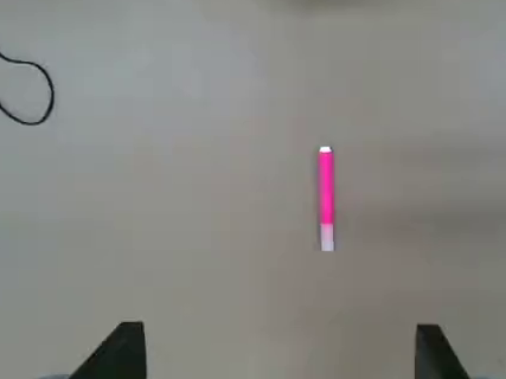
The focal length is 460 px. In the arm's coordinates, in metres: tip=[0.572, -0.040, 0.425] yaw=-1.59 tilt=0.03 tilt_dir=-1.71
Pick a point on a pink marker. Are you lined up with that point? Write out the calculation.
Pink marker: at (325, 152)
Going straight down, the gripper lands at: (298, 178)
Gap right in the picture ≈ 0.033 m
Gap up in the picture ≈ 0.034 m
Picture right, in the arm's axes = (cos(yaw), sin(yaw)) = (cos(-1.59), sin(-1.59)) = (-0.019, -1.000)
Picture up, in the arm's axes = (-sin(yaw), cos(yaw)) = (1.000, -0.019)
Move = gap right × picture right + gap up × picture up = 0.033 × (-0.019, -1.000) + 0.034 × (1.000, -0.019) = (0.033, -0.034) m
New position = tip + move = (0.572, -0.040) + (0.033, -0.034) = (0.605, -0.074) m
Distance to move = √(0.033² + (-0.034)²) = 0.047 m
Lined up (within 0.02 m)? 0.047 ≥ 0.02, so no
